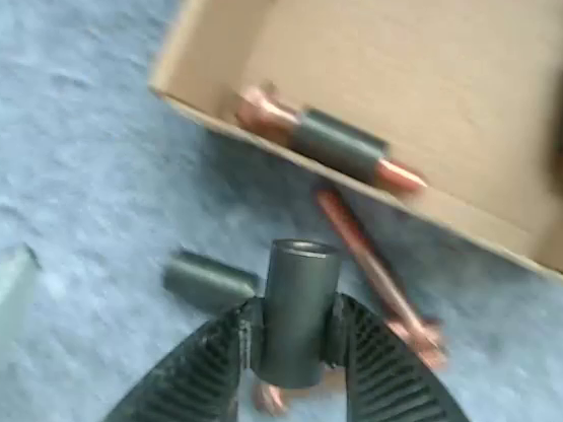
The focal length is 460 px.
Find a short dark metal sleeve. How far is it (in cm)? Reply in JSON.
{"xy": [303, 267], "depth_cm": 10.9}
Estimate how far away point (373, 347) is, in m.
0.104
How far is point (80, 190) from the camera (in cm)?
19.1
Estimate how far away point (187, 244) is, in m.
0.188
